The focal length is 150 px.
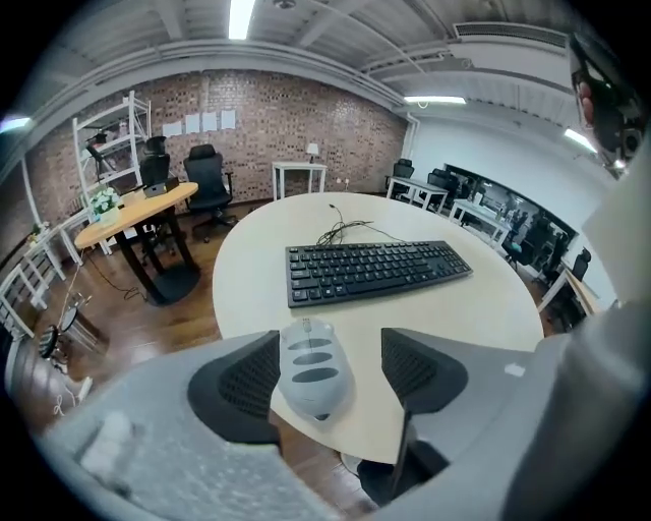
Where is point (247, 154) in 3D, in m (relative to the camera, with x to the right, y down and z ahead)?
(-1.333, -1.654, 2.091)

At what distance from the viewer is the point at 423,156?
333.3 cm

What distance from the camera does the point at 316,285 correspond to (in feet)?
0.73

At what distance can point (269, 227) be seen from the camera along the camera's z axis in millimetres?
397

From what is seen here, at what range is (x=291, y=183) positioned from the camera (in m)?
2.80

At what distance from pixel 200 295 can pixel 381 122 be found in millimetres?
4668

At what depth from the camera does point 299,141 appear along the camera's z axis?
2.41m

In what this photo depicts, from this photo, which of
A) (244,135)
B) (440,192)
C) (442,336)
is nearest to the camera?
(442,336)

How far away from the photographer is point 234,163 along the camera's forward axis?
2056 mm

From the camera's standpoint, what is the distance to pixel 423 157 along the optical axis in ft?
10.96

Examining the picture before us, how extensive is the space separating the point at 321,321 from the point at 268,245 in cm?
21.2

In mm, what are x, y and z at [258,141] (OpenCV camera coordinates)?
(-1148, -1857, 2066)

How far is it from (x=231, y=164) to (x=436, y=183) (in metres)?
4.33

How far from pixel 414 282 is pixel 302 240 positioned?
0.25 meters

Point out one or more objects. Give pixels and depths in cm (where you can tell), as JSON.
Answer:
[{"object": "orange-topped table", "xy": [133, 214]}, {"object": "black keyboard", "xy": [376, 270], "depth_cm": 26.5}, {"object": "loose black cable", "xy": [341, 226]}, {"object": "grey mouse", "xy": [313, 377]}, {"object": "round cream table", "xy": [489, 311]}]

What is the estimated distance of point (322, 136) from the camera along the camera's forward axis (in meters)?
2.56

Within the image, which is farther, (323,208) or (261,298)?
(323,208)
